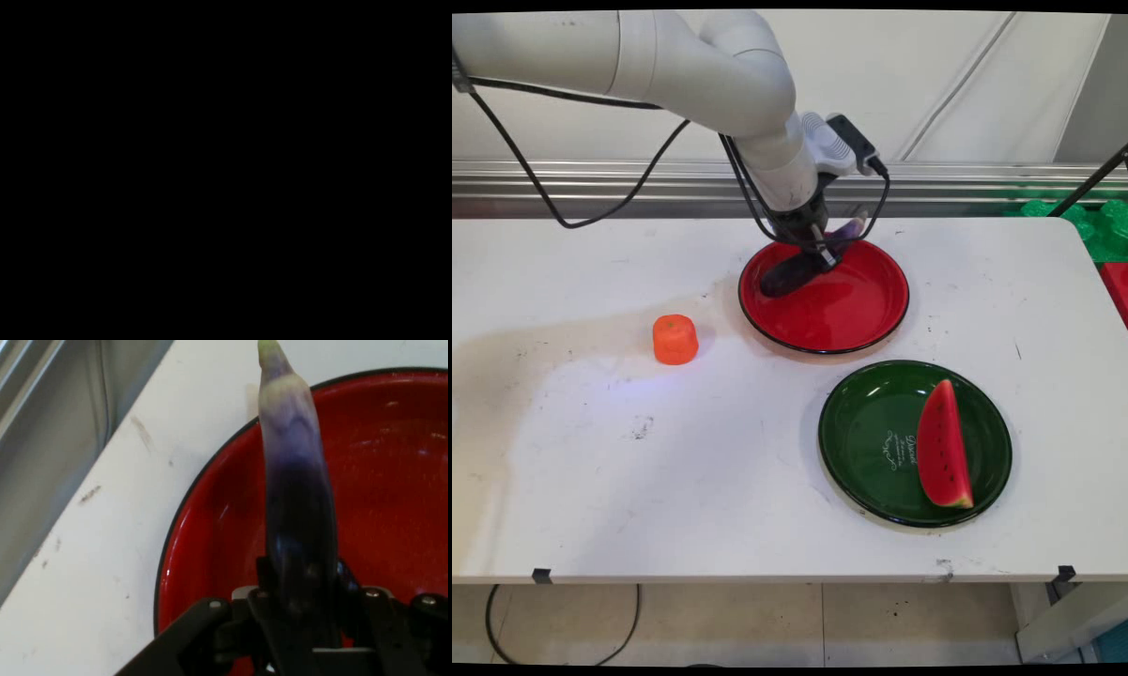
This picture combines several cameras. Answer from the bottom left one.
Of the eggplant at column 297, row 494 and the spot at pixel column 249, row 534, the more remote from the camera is the spot at pixel column 249, row 534.
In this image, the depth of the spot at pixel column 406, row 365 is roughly 9.8 in.
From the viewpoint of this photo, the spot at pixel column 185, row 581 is 9.9 in away.
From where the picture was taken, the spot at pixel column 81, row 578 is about 11.1 in away.
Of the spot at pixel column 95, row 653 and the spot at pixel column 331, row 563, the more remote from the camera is the spot at pixel column 95, row 653.
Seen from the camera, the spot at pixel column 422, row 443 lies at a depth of 9.4 in.
